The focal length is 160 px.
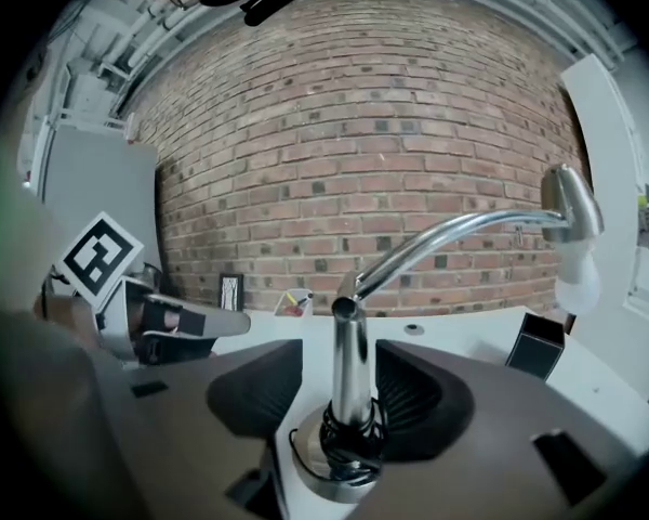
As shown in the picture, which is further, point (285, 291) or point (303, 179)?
point (285, 291)

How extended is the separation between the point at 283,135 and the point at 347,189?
0.895 feet

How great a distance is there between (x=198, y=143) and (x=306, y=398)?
3.011ft

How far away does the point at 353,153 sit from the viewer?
1.356ft

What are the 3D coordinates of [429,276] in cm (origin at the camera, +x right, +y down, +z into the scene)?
(31.8, 5.1, 43.7)

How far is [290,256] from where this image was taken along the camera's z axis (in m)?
0.513

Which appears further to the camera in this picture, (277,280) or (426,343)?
(277,280)

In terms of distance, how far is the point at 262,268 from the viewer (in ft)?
1.782

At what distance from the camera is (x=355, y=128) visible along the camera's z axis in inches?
15.58

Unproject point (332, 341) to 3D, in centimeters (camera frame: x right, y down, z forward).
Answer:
(1.9, 21.0, 39.3)

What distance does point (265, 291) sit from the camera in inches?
22.03

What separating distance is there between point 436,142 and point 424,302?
1.611ft

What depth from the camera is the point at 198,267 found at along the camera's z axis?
0.612 metres

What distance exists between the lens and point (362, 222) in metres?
0.448

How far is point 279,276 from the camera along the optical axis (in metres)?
0.536

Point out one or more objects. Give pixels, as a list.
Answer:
- table lamp [351,329]
- black cord [348,438]

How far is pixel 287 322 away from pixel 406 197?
47.2 centimetres

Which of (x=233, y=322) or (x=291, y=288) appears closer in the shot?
(x=233, y=322)
